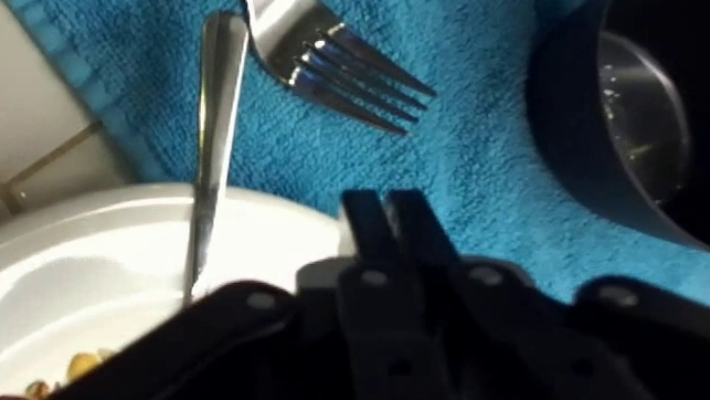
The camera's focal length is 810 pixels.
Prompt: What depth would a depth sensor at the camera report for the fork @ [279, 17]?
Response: 25.0 cm

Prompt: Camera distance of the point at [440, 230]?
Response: 15.1 cm

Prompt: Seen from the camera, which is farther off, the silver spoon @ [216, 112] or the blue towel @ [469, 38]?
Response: the blue towel

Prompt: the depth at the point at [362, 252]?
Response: 14.5 cm

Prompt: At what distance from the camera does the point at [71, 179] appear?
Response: 22.5 cm

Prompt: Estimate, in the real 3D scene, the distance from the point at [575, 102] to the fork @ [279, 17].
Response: 9.4 cm

